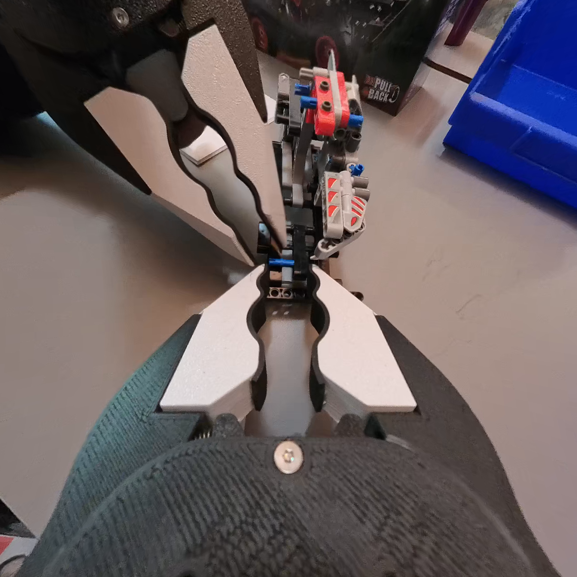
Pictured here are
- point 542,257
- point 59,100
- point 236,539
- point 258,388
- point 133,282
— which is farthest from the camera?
point 542,257

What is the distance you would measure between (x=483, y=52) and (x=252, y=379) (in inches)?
23.46

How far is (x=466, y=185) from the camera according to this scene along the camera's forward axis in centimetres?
24.6

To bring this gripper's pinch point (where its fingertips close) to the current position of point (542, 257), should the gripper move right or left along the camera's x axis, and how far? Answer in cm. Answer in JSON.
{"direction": "right", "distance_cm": 22.6}

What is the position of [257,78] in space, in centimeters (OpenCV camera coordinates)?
(-1.4, -9.8, 11.3)

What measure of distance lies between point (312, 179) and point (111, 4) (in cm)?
11.5

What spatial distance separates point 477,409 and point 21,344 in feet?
0.935

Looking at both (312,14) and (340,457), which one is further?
(312,14)

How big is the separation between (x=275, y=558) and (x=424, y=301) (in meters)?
0.184

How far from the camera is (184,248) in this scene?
183mm

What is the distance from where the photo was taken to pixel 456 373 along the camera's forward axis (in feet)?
0.539

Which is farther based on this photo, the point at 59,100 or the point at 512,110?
the point at 512,110

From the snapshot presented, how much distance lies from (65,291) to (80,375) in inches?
2.29

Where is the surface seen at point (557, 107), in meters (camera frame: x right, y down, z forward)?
(0.360, -0.242, 0.325)

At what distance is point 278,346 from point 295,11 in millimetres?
356

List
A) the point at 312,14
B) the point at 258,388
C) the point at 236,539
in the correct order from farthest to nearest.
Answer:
the point at 312,14, the point at 258,388, the point at 236,539

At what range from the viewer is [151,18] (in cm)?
9.8

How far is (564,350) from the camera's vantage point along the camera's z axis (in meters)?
0.180

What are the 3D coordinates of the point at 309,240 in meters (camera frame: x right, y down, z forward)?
(0.014, -0.032, 0.163)

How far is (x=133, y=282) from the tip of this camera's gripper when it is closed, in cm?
10.9

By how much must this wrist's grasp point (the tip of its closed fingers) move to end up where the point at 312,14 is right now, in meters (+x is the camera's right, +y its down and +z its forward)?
(0.026, -0.276, 0.104)

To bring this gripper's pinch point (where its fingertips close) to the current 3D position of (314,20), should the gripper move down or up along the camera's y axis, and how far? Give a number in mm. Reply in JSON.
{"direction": "up", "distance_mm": 273}

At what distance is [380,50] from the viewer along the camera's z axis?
0.810 ft

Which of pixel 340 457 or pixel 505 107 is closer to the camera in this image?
pixel 340 457

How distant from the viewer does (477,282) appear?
0.197 meters

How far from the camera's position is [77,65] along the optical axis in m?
0.099

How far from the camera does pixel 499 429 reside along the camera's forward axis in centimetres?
15.2
